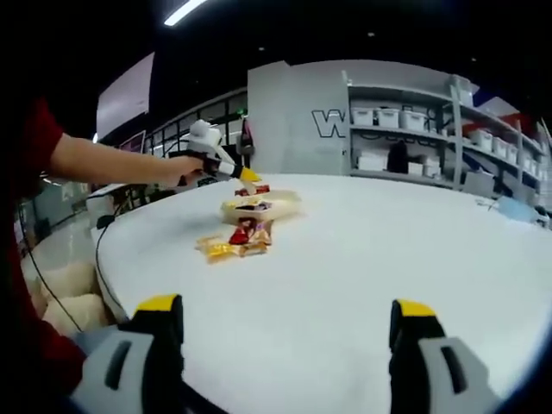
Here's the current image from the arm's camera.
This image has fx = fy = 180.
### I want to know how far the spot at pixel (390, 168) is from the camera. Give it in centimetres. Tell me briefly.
The camera is separated from the spot at pixel (390, 168) by 201.9 cm.

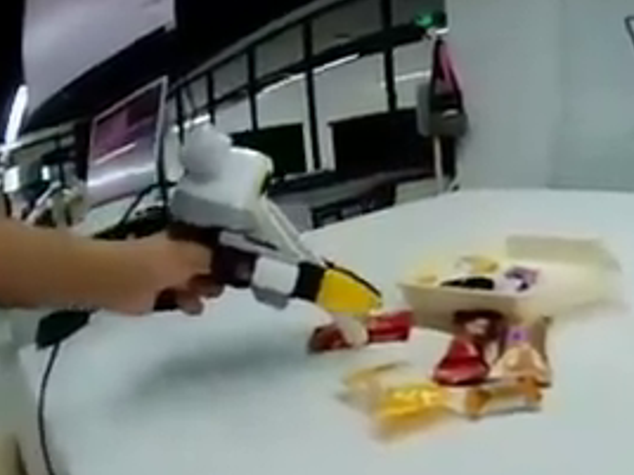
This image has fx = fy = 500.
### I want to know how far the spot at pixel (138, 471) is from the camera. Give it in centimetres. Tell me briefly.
The camera is separated from the spot at pixel (138, 471) by 27.5 cm.

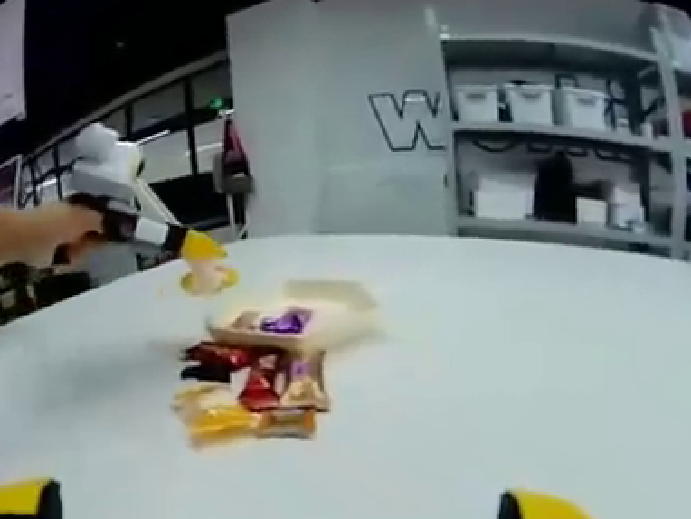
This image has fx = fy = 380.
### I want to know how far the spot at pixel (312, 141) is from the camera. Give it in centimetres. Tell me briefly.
The camera is separated from the spot at pixel (312, 141) by 254.4 cm.

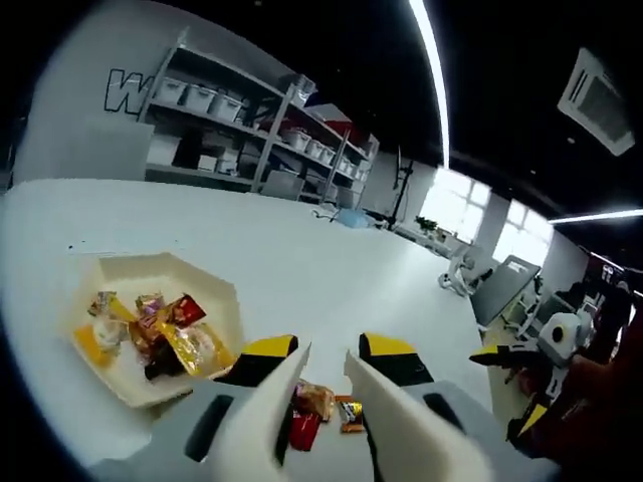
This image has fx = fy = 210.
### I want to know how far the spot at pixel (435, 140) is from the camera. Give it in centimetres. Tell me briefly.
The camera is separated from the spot at pixel (435, 140) by 383.5 cm.

